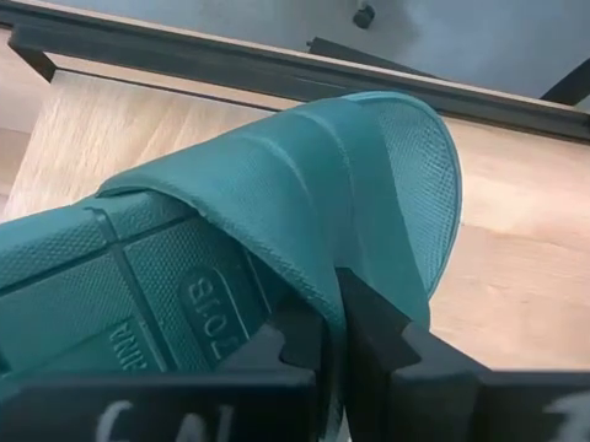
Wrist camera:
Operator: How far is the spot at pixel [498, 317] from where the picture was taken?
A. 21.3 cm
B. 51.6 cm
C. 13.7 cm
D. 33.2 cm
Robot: D. 33.2 cm
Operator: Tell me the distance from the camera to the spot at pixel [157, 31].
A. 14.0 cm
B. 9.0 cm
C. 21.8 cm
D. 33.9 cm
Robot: D. 33.9 cm
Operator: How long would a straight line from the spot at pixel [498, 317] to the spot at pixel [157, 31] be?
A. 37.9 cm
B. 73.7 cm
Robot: A. 37.9 cm
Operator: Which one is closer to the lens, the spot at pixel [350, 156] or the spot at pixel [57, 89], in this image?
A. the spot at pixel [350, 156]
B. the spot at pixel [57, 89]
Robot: A. the spot at pixel [350, 156]
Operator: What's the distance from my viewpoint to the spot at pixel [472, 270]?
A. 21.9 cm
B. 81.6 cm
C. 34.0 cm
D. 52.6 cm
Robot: C. 34.0 cm
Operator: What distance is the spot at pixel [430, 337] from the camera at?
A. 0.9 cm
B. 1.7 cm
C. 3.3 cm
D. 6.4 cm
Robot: D. 6.4 cm
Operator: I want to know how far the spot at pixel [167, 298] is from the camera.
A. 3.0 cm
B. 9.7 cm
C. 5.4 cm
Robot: B. 9.7 cm
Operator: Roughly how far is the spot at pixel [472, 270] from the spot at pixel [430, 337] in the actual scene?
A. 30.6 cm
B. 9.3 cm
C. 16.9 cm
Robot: A. 30.6 cm
